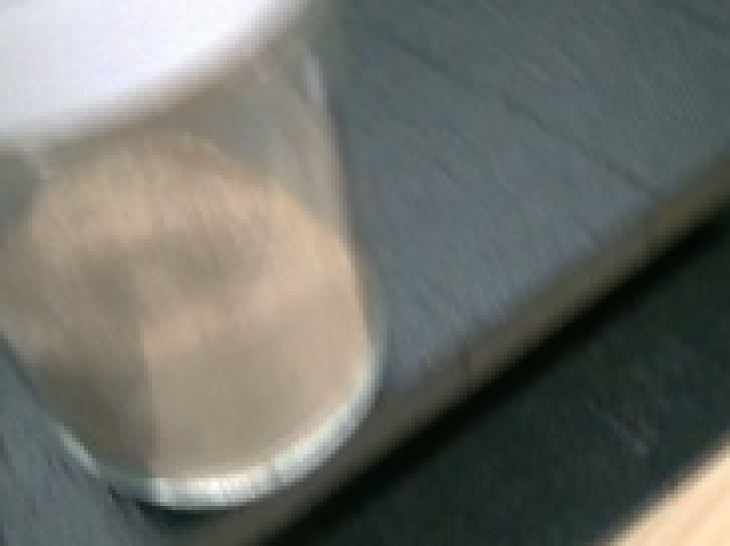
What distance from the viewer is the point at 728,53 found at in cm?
25.6

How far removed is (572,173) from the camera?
23.2 centimetres

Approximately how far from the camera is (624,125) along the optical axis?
0.794 feet

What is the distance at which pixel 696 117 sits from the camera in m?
0.24
